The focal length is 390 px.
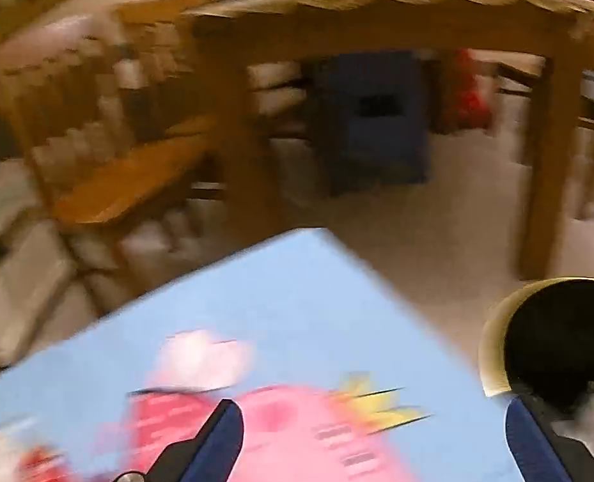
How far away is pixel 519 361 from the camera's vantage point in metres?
0.38

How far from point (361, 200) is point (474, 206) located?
0.43m

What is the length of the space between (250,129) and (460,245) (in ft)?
2.43

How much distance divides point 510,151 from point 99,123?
1788 millimetres

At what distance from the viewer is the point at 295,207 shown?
60.88 inches

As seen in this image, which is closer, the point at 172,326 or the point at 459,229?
the point at 172,326

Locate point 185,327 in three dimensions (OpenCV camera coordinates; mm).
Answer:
(-108, 78, 356)

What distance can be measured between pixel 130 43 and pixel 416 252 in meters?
1.18

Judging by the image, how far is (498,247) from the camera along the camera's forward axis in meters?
1.11

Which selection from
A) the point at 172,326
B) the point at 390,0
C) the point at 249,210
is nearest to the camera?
the point at 172,326

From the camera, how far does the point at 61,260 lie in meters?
1.44

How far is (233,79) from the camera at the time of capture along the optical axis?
76.8 cm

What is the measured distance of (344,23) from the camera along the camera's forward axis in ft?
2.23

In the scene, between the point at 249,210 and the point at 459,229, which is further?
the point at 459,229

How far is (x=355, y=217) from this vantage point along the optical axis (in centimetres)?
139.7

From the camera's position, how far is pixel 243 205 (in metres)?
0.94

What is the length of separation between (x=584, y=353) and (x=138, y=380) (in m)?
0.50

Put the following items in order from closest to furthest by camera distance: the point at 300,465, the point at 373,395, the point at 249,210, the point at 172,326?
the point at 300,465 < the point at 373,395 < the point at 172,326 < the point at 249,210

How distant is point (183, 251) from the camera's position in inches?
56.30

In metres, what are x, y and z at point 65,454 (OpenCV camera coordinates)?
(-0.213, 0.170, 0.261)

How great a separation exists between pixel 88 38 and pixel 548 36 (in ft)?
4.08

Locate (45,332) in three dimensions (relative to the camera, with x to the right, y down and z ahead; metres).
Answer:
(-0.958, 0.286, 1.215)
